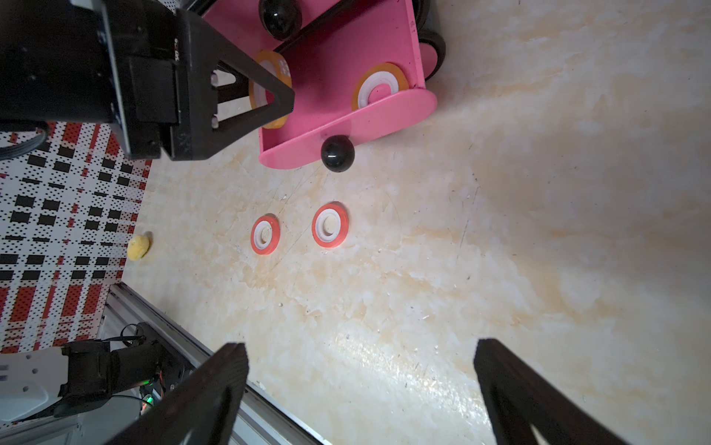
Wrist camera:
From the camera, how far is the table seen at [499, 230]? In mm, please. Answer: The table seen at [499, 230] sits about 230 mm away.
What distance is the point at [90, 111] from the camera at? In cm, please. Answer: 12.8 cm or so.
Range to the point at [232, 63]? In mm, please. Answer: The depth is 144 mm.
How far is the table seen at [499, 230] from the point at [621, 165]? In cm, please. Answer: ~9.7 cm
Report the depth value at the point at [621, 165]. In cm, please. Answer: That's 19.6 cm.
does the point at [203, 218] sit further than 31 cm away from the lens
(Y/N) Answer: Y
